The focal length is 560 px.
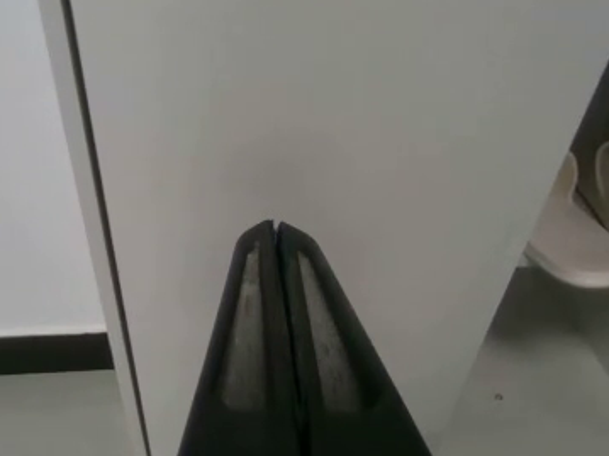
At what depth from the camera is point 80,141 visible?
0.246m

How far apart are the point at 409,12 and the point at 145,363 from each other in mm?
252

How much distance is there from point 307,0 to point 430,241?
15.9 cm

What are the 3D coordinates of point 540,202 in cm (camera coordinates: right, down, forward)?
(12.9, -1.4, 33.3)

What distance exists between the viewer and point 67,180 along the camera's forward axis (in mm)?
570

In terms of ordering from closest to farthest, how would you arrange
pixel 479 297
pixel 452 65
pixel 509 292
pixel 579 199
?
pixel 452 65
pixel 479 297
pixel 579 199
pixel 509 292

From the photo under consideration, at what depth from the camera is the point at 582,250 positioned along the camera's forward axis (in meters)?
0.450

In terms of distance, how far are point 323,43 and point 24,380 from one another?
2.231ft

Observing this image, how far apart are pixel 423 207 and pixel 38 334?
0.582 m

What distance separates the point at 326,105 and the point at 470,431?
439 millimetres

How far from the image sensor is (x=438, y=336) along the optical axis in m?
0.393

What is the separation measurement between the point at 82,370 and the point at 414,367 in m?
0.514

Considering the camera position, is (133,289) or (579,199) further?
(579,199)

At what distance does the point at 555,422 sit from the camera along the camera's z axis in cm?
60.0

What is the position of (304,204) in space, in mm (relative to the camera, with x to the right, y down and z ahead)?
(-1, -12, 300)

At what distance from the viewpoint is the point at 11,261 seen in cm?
62.4

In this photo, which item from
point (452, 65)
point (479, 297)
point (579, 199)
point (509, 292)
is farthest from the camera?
point (509, 292)

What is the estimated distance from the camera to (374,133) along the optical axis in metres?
0.283

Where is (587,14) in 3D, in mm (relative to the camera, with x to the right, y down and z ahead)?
(122, -93, 269)

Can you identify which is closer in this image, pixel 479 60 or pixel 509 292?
pixel 479 60

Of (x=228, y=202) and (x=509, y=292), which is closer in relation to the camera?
(x=228, y=202)

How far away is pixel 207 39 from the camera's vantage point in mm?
236

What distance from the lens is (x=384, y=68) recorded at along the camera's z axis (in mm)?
264
